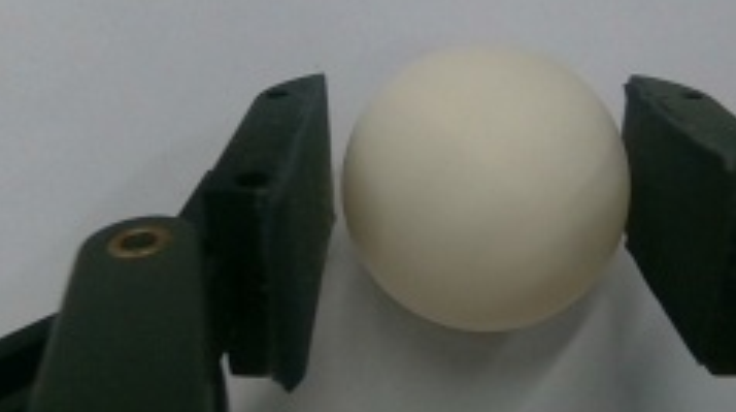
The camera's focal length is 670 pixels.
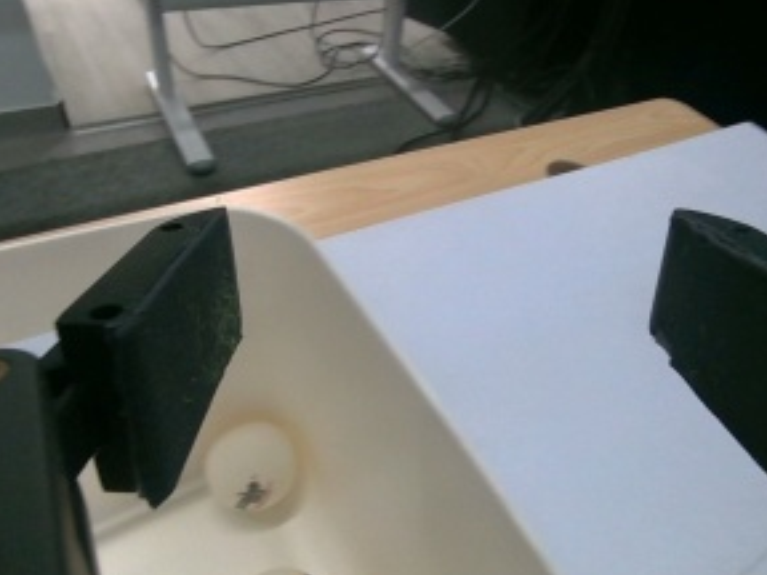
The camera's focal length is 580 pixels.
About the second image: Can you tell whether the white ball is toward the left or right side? left
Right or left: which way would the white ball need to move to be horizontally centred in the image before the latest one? left
